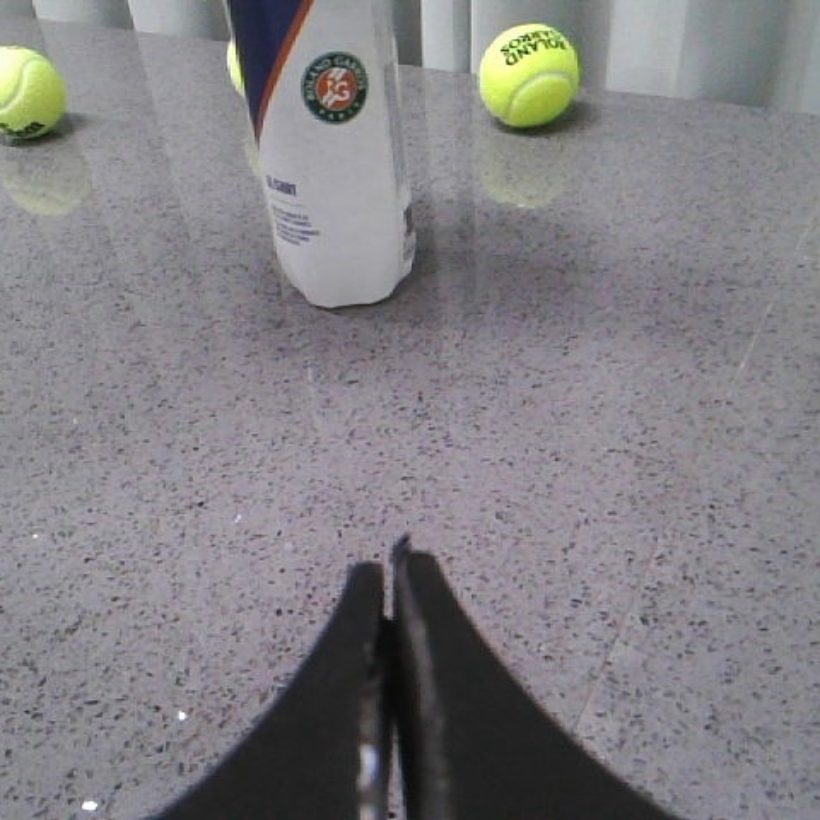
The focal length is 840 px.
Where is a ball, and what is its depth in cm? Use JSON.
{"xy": [530, 72], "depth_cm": 55.6}
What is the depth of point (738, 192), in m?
0.503
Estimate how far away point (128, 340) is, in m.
0.433
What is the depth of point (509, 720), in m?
0.074
